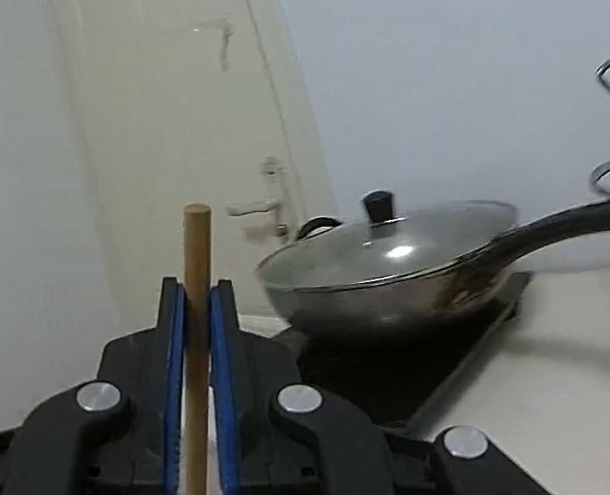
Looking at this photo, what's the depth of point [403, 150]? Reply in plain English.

Estimated at 859 mm.

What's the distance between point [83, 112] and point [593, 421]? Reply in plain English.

Estimated: 1528 mm.

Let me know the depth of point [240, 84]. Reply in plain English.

I'd say 1033 mm.

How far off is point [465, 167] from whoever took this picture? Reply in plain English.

It's roughly 797 mm from the lens.

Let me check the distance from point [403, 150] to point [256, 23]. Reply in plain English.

Close to 377 mm.

